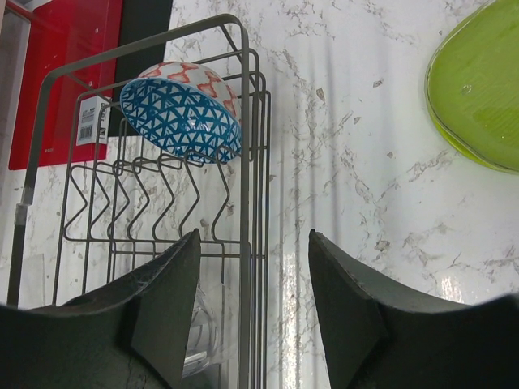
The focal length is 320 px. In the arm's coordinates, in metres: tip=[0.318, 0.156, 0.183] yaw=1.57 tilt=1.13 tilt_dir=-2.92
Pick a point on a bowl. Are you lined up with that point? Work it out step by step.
Bowl: at (179, 104)
Going straight down, the gripper lands at: (333, 250)
Gap right in the image ≈ -0.124 m
Gap up in the image ≈ 0.142 m
Image right, in the arm's axes = (cos(yaw), sin(yaw)) = (cos(1.57), sin(1.57)) = (0.001, 1.000)
Image up, in the arm's axes = (-sin(yaw), cos(yaw)) = (-1.000, 0.001)
Move = gap right × image right + gap up × image up = -0.124 × (0.001, 1.000) + 0.142 × (-1.000, 0.001) = (-0.142, -0.124) m
Goal = tip + move = (0.318, 0.156) + (-0.142, -0.124) = (0.176, 0.032) m
Distance to move = √((-0.142)² + (-0.124)²) = 0.189 m
Lined up (within 0.02 m)? 0.189 ≥ 0.02, so no
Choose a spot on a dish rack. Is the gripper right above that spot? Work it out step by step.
Dish rack: at (130, 203)
Going straight down, the gripper lands at: (333, 250)
Gap right in the image ≈ -0.260 m
Gap up in the image ≈ 0.069 m
Image right, in the arm's axes = (cos(yaw), sin(yaw)) = (cos(1.57), sin(1.57)) = (0.001, 1.000)
Image up, in the arm's axes = (-sin(yaw), cos(yaw)) = (-1.000, 0.001)
Move = gap right × image right + gap up × image up = -0.260 × (0.001, 1.000) + 0.069 × (-1.000, 0.001) = (-0.069, -0.260) m
Goal = tip + move = (0.318, 0.156) + (-0.069, -0.260) = (0.249, -0.104) m
Distance to move = √((-0.069)² + (-0.260)²) = 0.269 m
Lined up (within 0.02 m)? 0.269 ≥ 0.02, so no
